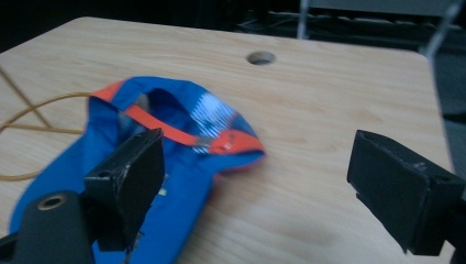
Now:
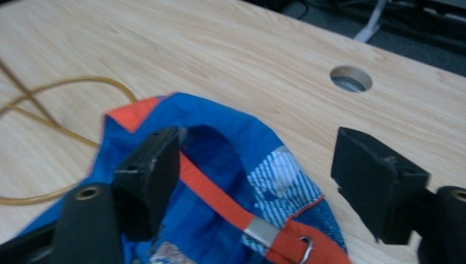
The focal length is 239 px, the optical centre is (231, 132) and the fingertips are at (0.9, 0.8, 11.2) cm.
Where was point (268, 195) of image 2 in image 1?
[206, 123]
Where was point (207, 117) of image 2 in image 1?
[157, 84]
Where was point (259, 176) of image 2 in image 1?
[198, 112]
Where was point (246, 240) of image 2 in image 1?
[196, 149]
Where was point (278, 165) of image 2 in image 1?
[207, 102]
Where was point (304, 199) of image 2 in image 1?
[227, 117]
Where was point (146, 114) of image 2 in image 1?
[117, 89]
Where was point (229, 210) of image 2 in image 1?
[184, 139]
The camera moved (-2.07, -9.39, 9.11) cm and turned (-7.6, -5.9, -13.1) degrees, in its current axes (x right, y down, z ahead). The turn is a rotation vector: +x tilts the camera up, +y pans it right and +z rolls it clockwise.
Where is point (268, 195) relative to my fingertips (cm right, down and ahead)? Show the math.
In image 1: (206, 123)
Lens distortion: small
Corrected for the turn = (206, 123) rotated by (7.6, 5.9, 13.1) degrees = (237, 89)
Parallax in y = 89 - 195 = -106 px
Pixels from centre = 89 - 132 = -43 px
Depth = (focal length × move down - pixels from centre × move ahead) / parallax = (239 × (-9.39) - (-43) × 9.11) / (-106) = (-2244.21 - (-391.73)) / (-106) = -1852.48 / (-106) = 17.5 cm
Right of the camera = (x - centre x) × depth / focal length = (268 - 231) × 17.5 / 239 = 2.7 cm
Down from the camera = (y - centre y) × depth / focal length = (195 - 132) × 17.5 / 239 = 4.6 cm
Offset = (right, down, depth) - fingertips = (2.7, 4.6, 17.5) - (0.9, 0.8, 11.2) = (1.8, 3.8, 6.3) cm
Between the fingers? no
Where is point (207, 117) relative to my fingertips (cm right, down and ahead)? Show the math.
In image 1: (157, 84)
Lens distortion: small
Corrected for the turn = (157, 84) rotated by (7.6, 5.9, 13.1) degrees = (197, 39)
Parallax in y = 39 - 117 = -78 px
Pixels from centre = 39 - 132 = -93 px
Depth = (focal length × move down - pixels from centre × move ahead) / parallax = (239 × (-9.39) - (-93) × 9.11) / (-78) = (-2244.21 - (-847.23)) / (-78) = -1396.98 / (-78) = 17.9 cm
Right of the camera = (x - centre x) × depth / focal length = (207 - 231) × 17.9 / 239 = -1.8 cm
Down from the camera = (y - centre y) × depth / focal length = (117 - 132) × 17.9 / 239 = -1.1 cm
Offset = (right, down, depth) - fingertips = (-1.8, -1.1, 17.9) - (0.9, 0.8, 11.2) = (-2.7, -1.9, 6.7) cm
Between the fingers? no
